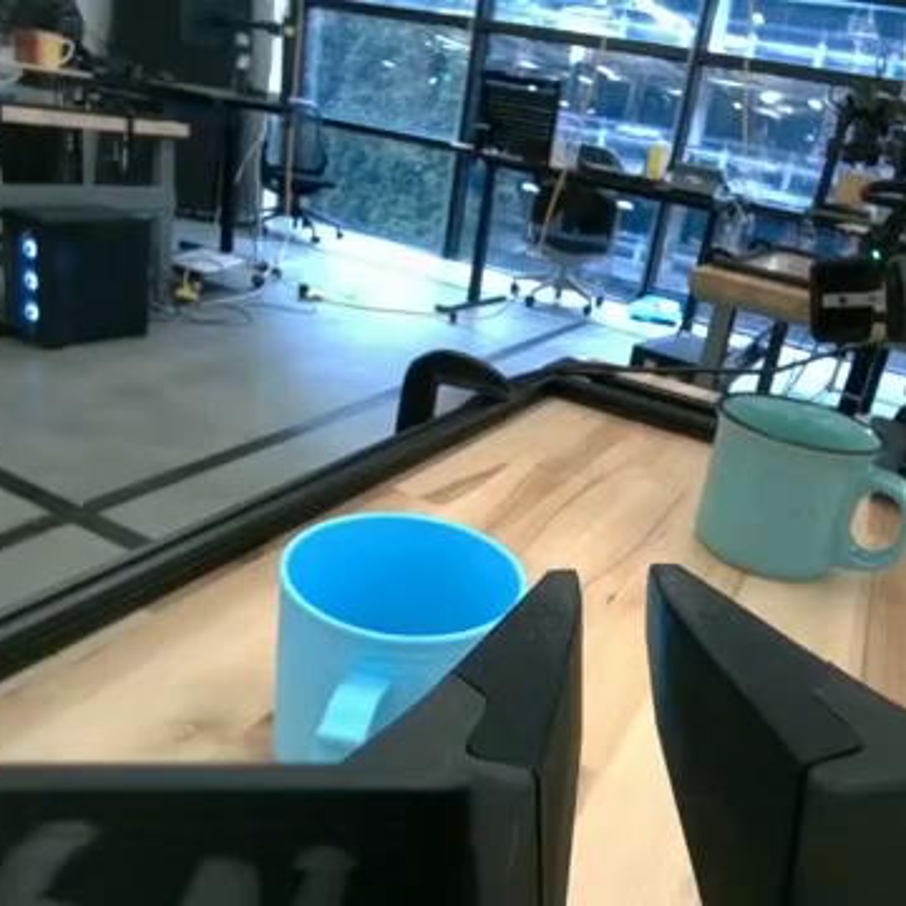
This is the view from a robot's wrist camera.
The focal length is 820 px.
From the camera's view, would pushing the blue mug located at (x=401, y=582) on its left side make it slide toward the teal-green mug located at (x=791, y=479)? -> yes
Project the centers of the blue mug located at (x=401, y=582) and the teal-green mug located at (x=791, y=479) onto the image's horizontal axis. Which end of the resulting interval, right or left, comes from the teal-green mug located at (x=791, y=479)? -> right
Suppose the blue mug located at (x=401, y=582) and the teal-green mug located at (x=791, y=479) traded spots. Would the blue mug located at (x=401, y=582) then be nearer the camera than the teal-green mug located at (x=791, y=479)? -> no
